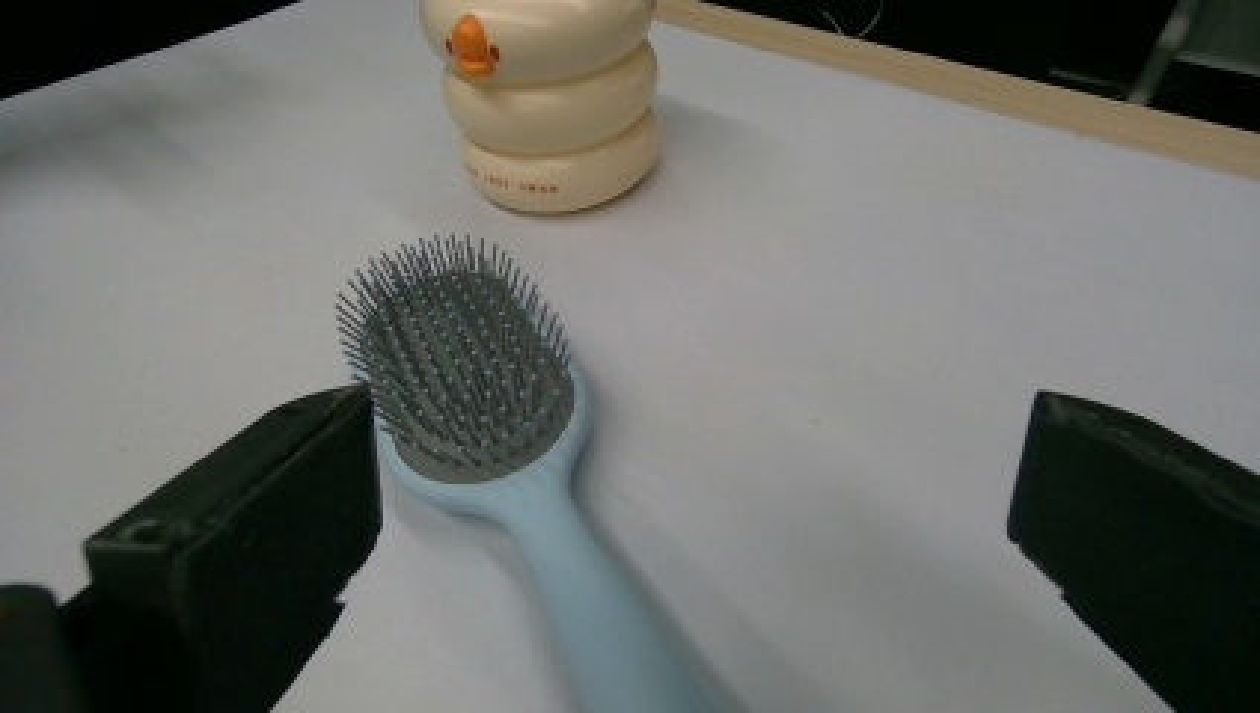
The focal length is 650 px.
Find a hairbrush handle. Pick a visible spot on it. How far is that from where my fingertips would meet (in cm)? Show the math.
Where the fingertips would meet: pixel (680, 394), depth ≈ 11.2 cm
Hairbrush handle: pixel (631, 672), depth ≈ 17.4 cm
Ahead = object depth - fingertip depth = 17.4 - 11.2 = 6.2 cm
Right of the fingertips ≈ -0.8 cm
Down from the fingertips ≈ 7.9 cm
Total distance = sqrt(ahead^2 + right^2 + down^2) = sqrt(6.2^2 + (-0.8)^2 + 7.9^2) = 10.1 cm
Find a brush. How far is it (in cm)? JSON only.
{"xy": [453, 334], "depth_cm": 21.9}
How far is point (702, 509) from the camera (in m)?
0.207
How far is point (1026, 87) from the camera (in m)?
0.410
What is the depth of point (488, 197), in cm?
32.2
